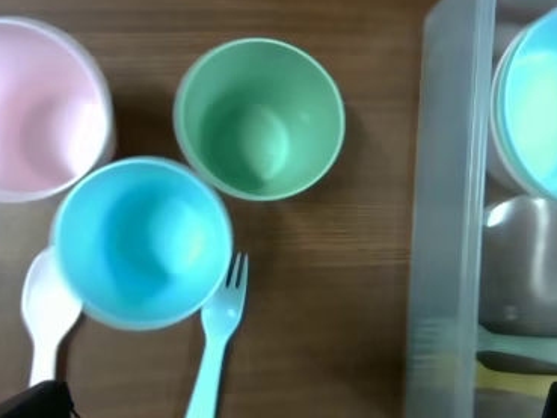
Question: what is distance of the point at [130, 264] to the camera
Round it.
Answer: 12 inches

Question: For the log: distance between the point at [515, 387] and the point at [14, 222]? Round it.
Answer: 14 inches

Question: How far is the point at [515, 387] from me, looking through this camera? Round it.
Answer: 13 inches

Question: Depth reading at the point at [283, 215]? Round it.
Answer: 13 inches

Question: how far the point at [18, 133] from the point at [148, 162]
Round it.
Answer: 5 inches

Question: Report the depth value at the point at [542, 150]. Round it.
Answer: 13 inches

